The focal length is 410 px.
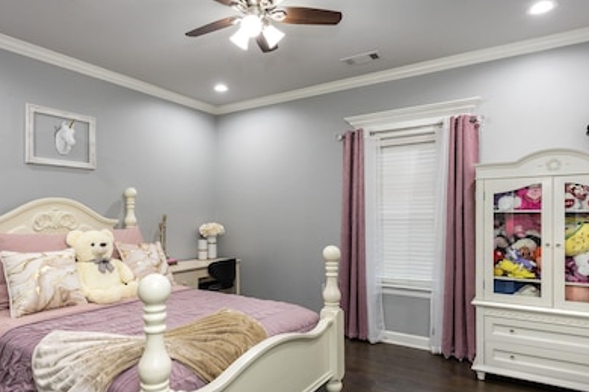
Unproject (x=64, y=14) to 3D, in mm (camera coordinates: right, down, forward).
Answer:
(-1603, -1254, 2787)

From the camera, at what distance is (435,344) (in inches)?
149

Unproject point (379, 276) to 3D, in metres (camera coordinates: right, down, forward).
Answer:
(0.83, 0.82, 4.16)

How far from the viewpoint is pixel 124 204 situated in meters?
4.00

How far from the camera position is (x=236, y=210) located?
5021 mm

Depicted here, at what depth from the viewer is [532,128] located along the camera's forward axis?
11.9 ft

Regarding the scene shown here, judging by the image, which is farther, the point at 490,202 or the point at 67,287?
the point at 490,202

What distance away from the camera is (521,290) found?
3.22 meters

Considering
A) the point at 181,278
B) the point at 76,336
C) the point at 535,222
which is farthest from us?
the point at 181,278

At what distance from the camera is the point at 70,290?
2.64 m

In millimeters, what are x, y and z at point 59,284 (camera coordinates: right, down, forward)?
(-1590, 597, 2598)

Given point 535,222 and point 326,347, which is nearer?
point 326,347

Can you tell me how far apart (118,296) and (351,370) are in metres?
1.95

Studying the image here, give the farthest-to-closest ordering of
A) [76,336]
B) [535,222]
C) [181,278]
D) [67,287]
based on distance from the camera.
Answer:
[181,278] → [535,222] → [67,287] → [76,336]

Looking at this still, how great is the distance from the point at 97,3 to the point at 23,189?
159 centimetres

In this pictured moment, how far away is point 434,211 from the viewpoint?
394cm

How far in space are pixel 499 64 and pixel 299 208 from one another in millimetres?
2261

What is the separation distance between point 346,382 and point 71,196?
284 cm

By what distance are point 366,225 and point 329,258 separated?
1.41 metres

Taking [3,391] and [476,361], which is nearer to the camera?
[3,391]

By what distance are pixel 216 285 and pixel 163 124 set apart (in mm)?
1889

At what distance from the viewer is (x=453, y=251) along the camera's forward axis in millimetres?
3728

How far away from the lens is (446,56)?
12.6 feet
